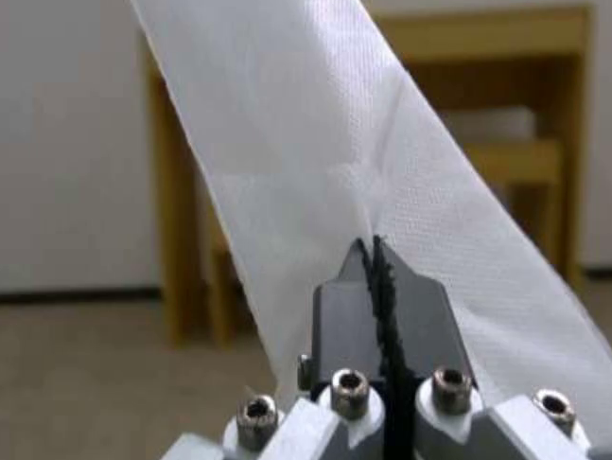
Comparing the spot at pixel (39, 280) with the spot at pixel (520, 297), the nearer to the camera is the spot at pixel (520, 297).
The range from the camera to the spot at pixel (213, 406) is 132.8 cm.
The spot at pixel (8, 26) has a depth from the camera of 199.2 cm.
